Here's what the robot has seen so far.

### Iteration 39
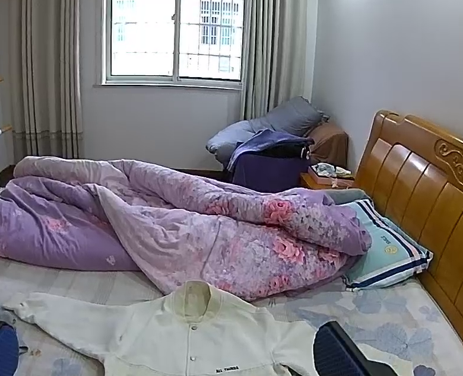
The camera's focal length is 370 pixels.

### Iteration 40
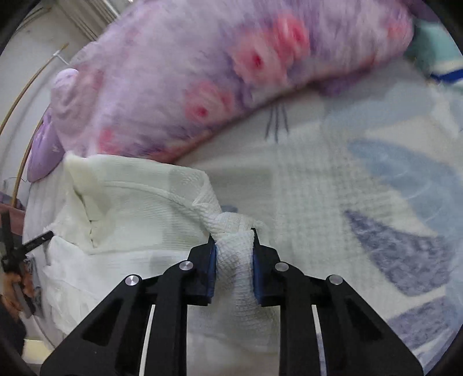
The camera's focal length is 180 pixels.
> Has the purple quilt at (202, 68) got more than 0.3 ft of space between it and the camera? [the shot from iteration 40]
yes
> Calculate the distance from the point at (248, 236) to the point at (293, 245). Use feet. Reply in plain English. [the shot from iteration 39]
Somewhere around 0.6 ft.
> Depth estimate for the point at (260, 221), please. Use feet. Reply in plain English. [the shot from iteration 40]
The camera is 0.5 ft from the point at (260, 221).
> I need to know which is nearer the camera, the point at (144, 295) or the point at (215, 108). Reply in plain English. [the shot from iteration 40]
the point at (144, 295)
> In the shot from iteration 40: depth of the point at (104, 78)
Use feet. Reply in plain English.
That's 0.7 ft.
